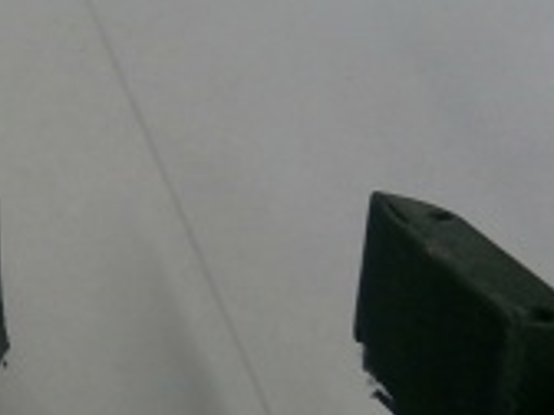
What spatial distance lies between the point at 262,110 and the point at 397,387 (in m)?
0.129

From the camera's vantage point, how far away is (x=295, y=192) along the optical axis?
0.202 meters

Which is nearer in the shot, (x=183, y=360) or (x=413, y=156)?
(x=183, y=360)

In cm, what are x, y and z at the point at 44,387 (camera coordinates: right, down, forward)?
(-5.6, 4.4, 16.7)

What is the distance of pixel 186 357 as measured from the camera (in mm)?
176

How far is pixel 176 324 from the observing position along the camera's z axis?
179 millimetres

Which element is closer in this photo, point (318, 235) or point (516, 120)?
point (318, 235)

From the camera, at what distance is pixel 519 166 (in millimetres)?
215

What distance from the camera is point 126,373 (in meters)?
0.172

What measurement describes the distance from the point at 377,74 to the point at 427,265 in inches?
5.61

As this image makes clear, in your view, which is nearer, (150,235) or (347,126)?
(150,235)

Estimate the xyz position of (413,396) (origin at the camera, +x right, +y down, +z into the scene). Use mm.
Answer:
(16, 23, 93)

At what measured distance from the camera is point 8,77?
0.209 metres

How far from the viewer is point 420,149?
0.701ft

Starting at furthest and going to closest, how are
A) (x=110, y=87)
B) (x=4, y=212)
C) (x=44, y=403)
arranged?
(x=110, y=87) > (x=4, y=212) > (x=44, y=403)

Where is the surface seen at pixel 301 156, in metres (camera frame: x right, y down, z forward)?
(0.006, -0.014, 0.208)

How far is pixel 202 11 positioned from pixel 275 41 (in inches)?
0.99

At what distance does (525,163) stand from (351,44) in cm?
6.0

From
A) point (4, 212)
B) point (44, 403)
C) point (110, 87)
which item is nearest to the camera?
point (44, 403)

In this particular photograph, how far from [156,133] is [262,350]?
0.069 meters

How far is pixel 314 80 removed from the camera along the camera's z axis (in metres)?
0.221

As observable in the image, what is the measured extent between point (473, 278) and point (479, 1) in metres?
0.179

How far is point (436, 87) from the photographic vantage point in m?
0.224
